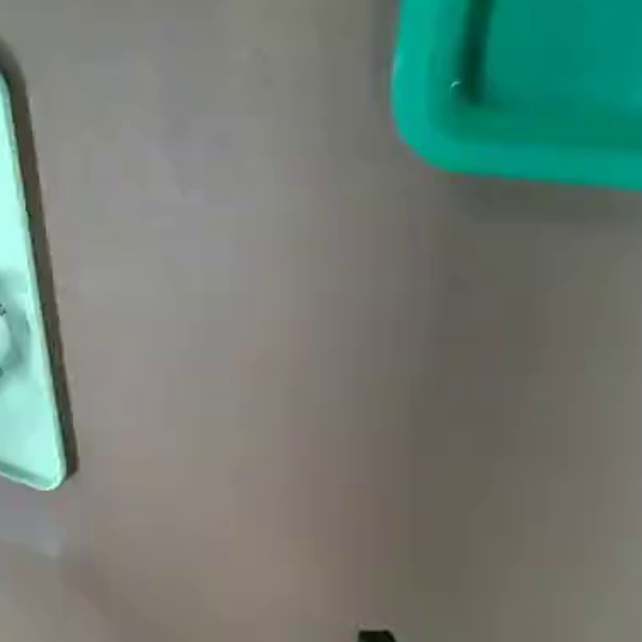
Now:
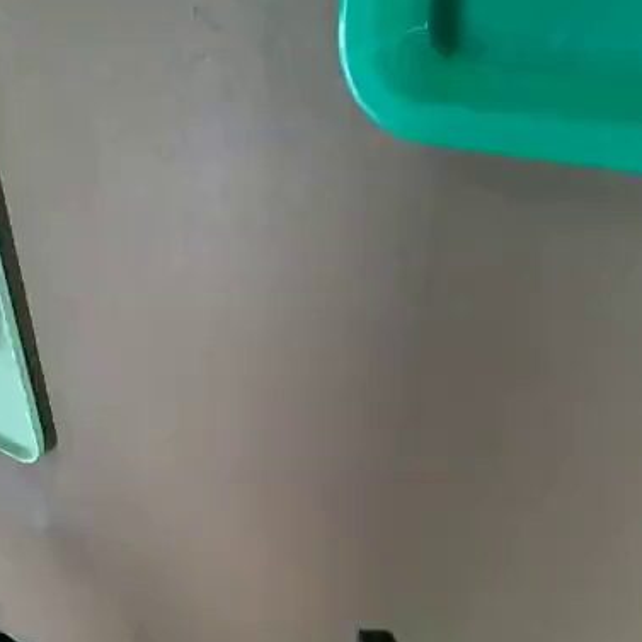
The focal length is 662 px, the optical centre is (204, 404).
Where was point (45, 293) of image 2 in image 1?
[80, 322]
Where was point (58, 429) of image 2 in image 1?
[80, 455]
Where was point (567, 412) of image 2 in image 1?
[575, 389]
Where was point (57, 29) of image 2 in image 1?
[118, 84]
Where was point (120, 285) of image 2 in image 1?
[160, 308]
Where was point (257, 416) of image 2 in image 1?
[292, 420]
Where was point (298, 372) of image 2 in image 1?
[334, 375]
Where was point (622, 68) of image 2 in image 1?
[613, 112]
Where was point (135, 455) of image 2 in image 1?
[163, 471]
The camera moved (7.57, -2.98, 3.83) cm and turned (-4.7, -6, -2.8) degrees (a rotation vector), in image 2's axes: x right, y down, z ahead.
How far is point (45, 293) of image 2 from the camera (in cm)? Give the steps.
Match in image 1: (80, 322)
Lens distortion: small
With the camera's turn undone = (80, 322) rotated by (4.7, 6, 2.8) degrees = (155, 263)
Disparity in x = 155 - 45 = 110 px
Pixels from centre = 155 - 204 = -49 px
Depth = (focal length * move right - pixels from centre * move ahead) / disparity = (662 * 7.57 - (-49) * 3.83) / 110 = (5011.34 - (-187.67)) / 110 = 5199.01 / 110 = 47.3 cm
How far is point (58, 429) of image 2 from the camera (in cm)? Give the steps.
Match in image 1: (80, 455)
Lens distortion: small
With the camera's turn undone = (80, 455) rotated by (4.7, 6, 2.8) degrees = (150, 396)
Disparity in x = 150 - 58 = 92 px
Pixels from centre = 150 - 204 = -54 px
Depth = (focal length * move right - pixels from centre * move ahead) / disparity = (662 * 7.57 - (-54) * 3.83) / 92 = (5011.34 - (-206.82)) / 92 = 5218.16 / 92 = 56.7 cm
